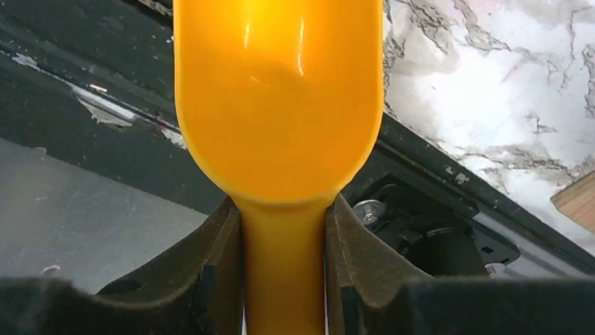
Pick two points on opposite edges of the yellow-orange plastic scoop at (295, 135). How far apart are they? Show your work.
Real size ≈ 5.4 cm
Opposite edges: (186, 137), (376, 135)
Size in the image = √((376 − 186)² + (137 − 135)²) = 190 px
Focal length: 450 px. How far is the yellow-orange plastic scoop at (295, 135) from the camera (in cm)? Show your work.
Distance from the camera = focal length × real size / size in the image = 450 × 5.4 / 190 = 12.8 cm
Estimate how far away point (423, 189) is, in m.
0.365
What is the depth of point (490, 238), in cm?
41.5
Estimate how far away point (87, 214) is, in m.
0.329
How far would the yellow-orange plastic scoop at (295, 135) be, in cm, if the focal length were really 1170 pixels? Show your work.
Distance from the camera = focal length × real size / size in the image = 1170 × 5.4 / 190 = 33.3 cm
